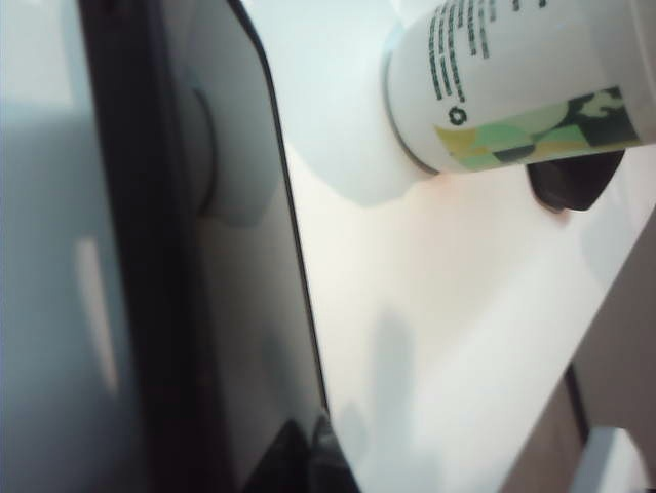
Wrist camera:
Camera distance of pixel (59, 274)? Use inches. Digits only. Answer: 3.6
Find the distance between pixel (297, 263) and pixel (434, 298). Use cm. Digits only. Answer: 7.8
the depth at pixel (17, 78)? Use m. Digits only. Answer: 0.090
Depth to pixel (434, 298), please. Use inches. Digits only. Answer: 7.5
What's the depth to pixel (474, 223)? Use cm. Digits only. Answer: 22.5
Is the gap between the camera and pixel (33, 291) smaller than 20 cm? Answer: yep
